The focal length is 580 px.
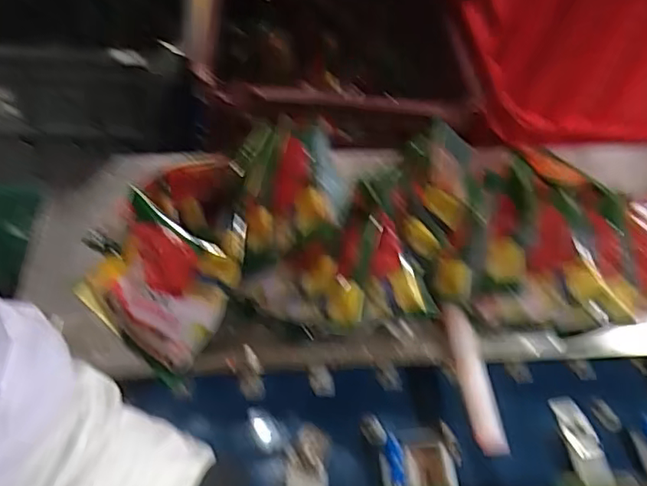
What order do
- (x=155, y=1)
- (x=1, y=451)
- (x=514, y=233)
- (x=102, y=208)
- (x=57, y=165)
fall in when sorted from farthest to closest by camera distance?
(x=155, y=1) > (x=57, y=165) > (x=102, y=208) > (x=514, y=233) > (x=1, y=451)

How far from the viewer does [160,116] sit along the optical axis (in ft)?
2.370

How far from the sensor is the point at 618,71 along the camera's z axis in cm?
65.2

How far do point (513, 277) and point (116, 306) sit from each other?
0.352 metres

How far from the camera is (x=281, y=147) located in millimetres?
502

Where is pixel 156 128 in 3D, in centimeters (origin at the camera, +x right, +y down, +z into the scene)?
(-21.1, -14.4, 73.4)

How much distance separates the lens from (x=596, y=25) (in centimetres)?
62.9

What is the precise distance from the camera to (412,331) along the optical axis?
52.6 cm

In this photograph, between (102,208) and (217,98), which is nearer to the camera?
(102,208)

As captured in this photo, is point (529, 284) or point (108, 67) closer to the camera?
point (529, 284)

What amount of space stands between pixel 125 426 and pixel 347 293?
0.202 m

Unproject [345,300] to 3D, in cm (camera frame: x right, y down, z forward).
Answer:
(1.8, 4.6, 46.4)

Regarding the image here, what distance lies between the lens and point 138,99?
713 millimetres

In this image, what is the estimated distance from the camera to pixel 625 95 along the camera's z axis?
0.665 meters

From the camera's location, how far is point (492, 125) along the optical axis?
71.6 cm

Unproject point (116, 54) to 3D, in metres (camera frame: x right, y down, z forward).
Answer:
(-0.238, -0.217, 0.670)

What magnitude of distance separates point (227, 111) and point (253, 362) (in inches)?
12.25

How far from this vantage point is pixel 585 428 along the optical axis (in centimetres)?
50.5

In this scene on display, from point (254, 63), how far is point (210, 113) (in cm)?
32.8

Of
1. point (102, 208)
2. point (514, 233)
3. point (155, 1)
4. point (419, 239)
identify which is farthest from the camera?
point (155, 1)

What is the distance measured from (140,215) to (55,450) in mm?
242

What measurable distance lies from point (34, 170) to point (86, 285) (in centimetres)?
33.6

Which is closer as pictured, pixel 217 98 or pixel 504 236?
pixel 504 236
